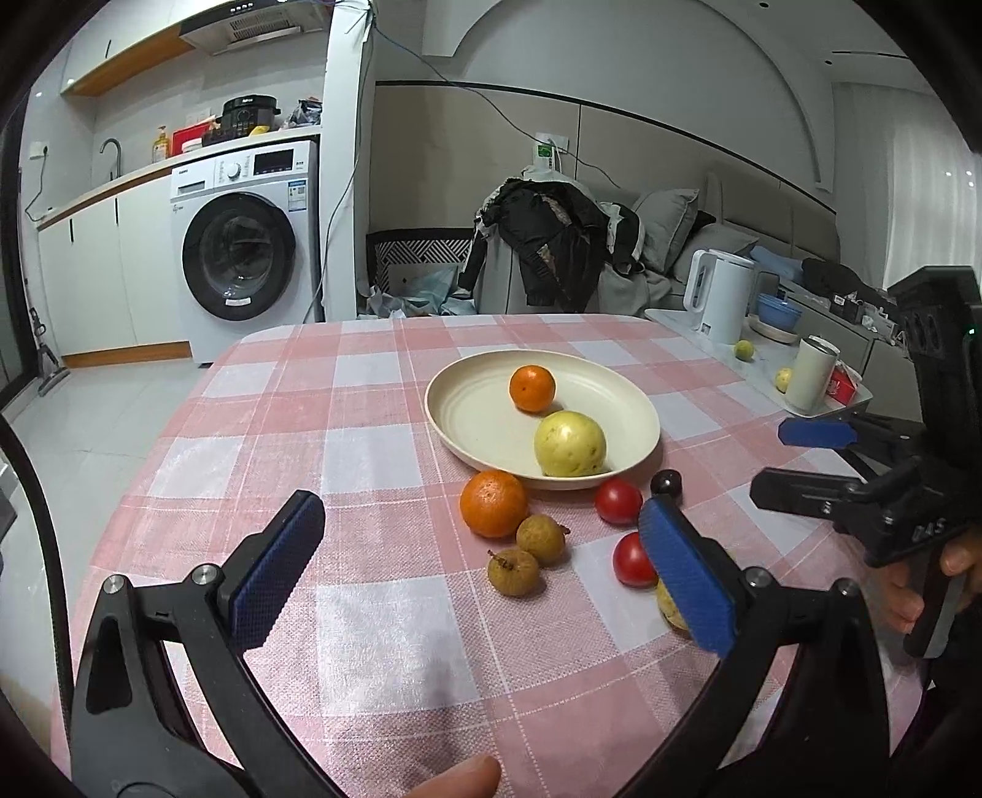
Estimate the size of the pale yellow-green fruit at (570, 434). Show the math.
Actual size: about 4.4 cm
Edge pixels: (570, 411), (570, 477)
Apparent size = 477 - 411 = 66 px
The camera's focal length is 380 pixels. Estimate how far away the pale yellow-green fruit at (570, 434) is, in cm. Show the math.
Distance from the camera = focal length * actual size / apparent size = 380 * 4.4 / 66 = 25.3 cm
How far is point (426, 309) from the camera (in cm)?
161.8
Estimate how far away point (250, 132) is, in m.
1.098
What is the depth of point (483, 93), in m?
1.488
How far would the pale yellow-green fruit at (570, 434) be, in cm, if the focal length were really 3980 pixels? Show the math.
Distance from the camera = focal length * actual size / apparent size = 3980 * 4.4 / 66 = 265.3 cm
